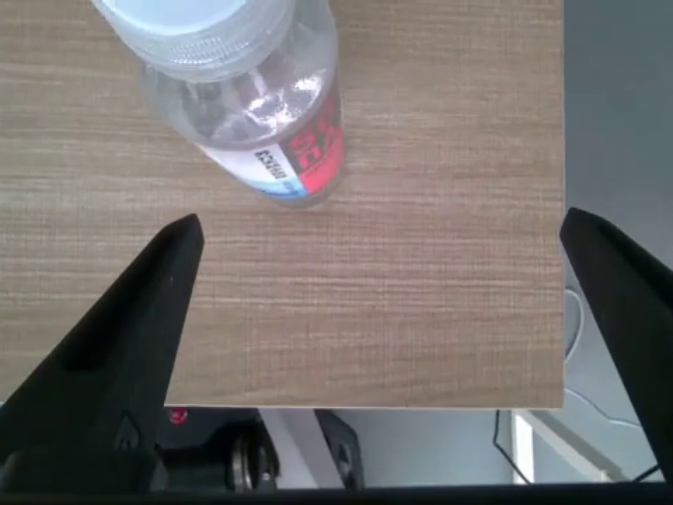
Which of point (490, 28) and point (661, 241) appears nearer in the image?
point (490, 28)

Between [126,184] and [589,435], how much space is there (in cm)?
114.6

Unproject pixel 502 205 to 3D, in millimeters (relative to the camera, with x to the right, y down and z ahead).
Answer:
(104, -30, 283)

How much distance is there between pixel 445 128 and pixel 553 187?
0.077 meters

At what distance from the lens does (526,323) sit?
0.914 feet

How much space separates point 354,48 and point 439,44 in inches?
2.16

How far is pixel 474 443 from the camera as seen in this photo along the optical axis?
1039 millimetres

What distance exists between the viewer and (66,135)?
28.8cm

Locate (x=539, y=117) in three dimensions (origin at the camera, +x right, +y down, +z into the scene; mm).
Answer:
(128, -86, 285)

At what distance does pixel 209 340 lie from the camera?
0.281m

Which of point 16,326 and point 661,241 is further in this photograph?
point 661,241

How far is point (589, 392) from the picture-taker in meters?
1.053

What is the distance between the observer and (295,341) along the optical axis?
0.919ft

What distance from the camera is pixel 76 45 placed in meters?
0.293

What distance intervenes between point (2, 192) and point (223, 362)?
0.580 feet

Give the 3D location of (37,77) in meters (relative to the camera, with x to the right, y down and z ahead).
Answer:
(-0.193, -0.113, 0.292)

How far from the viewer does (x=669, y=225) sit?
1.051m

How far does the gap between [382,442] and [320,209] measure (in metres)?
0.894

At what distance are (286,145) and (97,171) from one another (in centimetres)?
20.4

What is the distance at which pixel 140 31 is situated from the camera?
0.085m

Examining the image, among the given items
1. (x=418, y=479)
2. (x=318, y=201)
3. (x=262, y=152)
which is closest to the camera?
(x=262, y=152)

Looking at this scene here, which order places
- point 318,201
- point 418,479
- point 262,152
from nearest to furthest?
point 262,152 < point 318,201 < point 418,479

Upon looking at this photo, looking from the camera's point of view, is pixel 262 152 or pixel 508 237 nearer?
pixel 262 152
